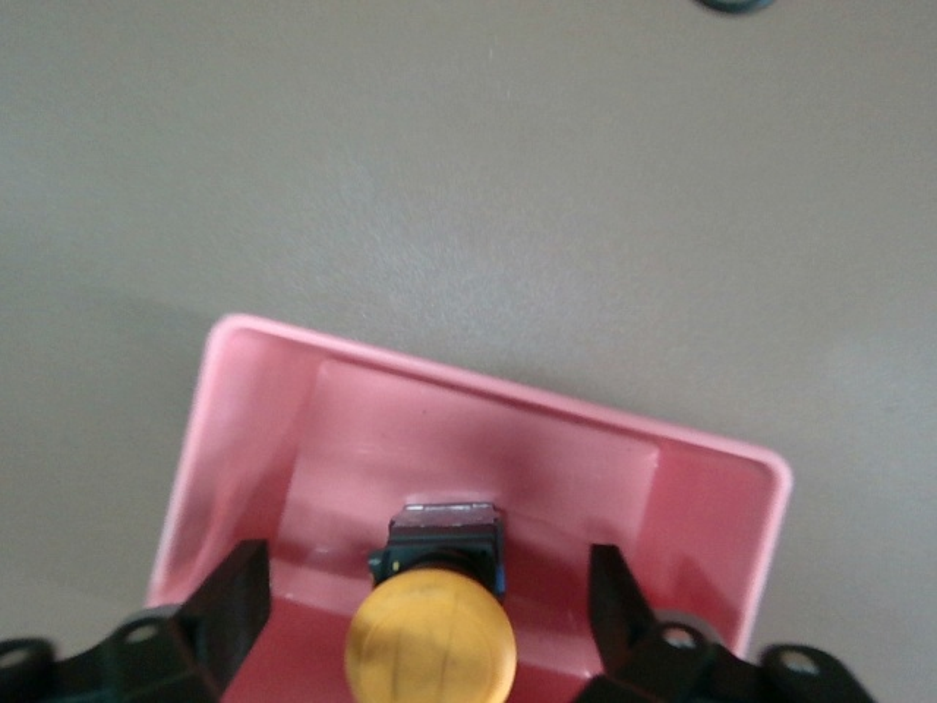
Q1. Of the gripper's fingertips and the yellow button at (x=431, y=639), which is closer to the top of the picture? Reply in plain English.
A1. The gripper's fingertips are closer to the top edge than the yellow button at (x=431, y=639).

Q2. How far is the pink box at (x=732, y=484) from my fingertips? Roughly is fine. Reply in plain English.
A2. 3 inches from the fingertips.

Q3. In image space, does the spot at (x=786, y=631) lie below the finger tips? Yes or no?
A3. Yes.

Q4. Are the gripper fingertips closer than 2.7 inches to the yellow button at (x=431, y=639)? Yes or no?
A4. yes

